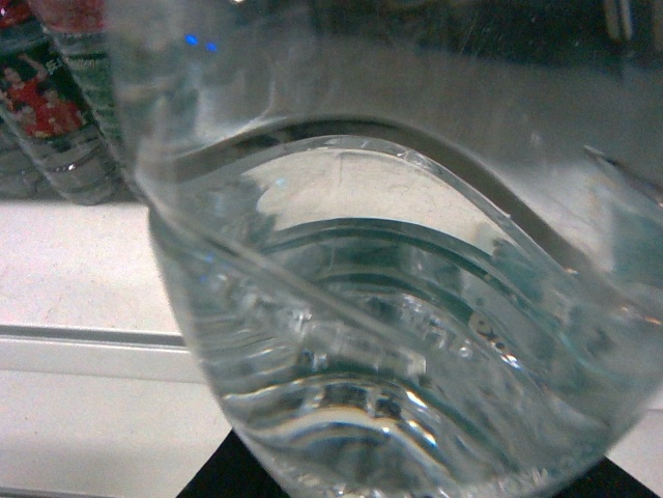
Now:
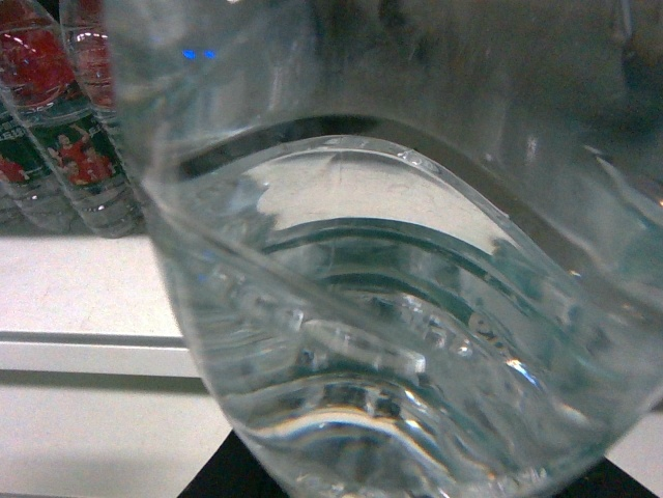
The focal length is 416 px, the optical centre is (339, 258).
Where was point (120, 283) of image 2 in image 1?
[96, 263]
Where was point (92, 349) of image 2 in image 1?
[61, 346]
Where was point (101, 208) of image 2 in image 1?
[71, 167]
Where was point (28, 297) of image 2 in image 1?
out of view
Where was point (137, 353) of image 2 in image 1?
[117, 353]
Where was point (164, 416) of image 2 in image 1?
[155, 404]
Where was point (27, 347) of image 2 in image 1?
out of view
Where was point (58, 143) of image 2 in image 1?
[5, 80]
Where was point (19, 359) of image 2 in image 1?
out of view
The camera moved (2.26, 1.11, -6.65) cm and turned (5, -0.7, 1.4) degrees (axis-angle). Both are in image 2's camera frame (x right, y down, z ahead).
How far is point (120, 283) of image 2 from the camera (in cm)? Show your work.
In image 1: (96, 263)
Lens distortion: small
Corrected for the turn = (96, 263) rotated by (-5, 0.7, -1.4) degrees = (102, 305)
Shift in y = 305 - 283 = 22 px
Pixels from centre = 305 - 258 = 47 px
Depth = (focal length * move down - pixels from centre * move ahead) / shift = (416 * 1.11 - 47 * (-6.65)) / 22 = (461.76 - (-312.55)) / 22 = 774.31 / 22 = 35.2 cm
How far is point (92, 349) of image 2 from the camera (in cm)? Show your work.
In image 1: (61, 346)
Lens distortion: small
Corrected for the turn = (61, 346) rotated by (-5, 0.7, -1.4) degrees = (65, 391)
Shift in y = 391 - 349 = 42 px
Pixels from centre = 391 - 258 = 133 px
Depth = (focal length * move down - pixels from centre * move ahead) / shift = (416 * 1.11 - 133 * (-6.65)) / 42 = (461.76 - (-884.45)) / 42 = 1346.21 / 42 = 32.1 cm
